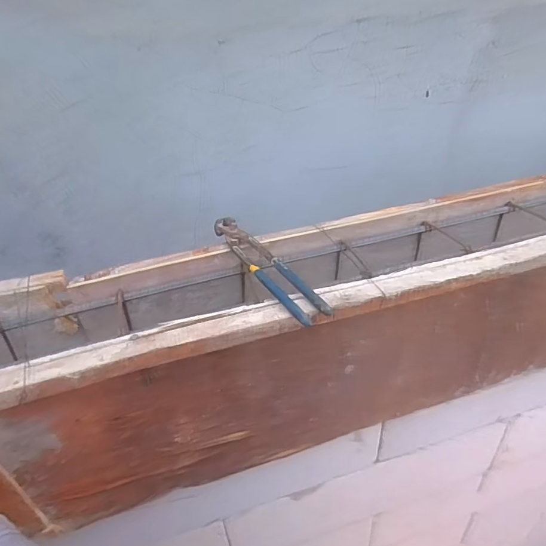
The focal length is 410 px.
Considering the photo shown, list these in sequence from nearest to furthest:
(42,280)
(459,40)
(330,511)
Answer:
(42,280) → (330,511) → (459,40)

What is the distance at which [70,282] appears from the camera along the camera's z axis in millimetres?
514

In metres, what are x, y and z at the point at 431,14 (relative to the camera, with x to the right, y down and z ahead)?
(0.452, -0.739, 1.178)

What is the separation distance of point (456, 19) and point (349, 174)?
53.2 centimetres

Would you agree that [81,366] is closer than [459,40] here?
Yes

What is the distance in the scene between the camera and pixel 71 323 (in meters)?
0.535

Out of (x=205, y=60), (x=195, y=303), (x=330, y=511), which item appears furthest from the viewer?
(x=205, y=60)

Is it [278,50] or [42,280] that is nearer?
[42,280]

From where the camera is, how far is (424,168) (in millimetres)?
1431

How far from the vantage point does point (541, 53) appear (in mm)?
1365

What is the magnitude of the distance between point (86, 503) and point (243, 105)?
99.5 centimetres

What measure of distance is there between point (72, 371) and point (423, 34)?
4.249 ft

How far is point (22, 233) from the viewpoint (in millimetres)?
1153

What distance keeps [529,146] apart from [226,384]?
1555 mm

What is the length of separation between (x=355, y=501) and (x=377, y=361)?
433 mm

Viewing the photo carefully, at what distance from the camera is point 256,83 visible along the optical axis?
112.9 centimetres

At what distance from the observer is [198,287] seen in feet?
1.878

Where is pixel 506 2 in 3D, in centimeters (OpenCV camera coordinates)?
(69.7, -80.7, 123.0)

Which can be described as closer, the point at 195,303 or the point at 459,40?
the point at 195,303

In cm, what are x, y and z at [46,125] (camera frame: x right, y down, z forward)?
(-56.2, -36.5, 102.3)

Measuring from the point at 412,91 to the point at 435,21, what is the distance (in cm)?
19.2

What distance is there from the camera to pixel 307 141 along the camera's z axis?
1244mm

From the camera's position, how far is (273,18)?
1.040 m
